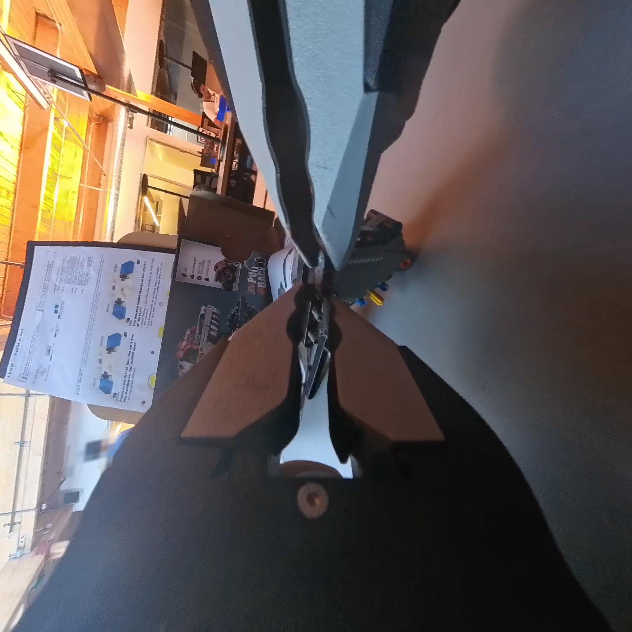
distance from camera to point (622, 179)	3 inches
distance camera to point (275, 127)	4 inches
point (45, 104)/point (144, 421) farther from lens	point (45, 104)
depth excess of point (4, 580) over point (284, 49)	179 inches
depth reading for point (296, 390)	3 inches
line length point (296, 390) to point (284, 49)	4 inches
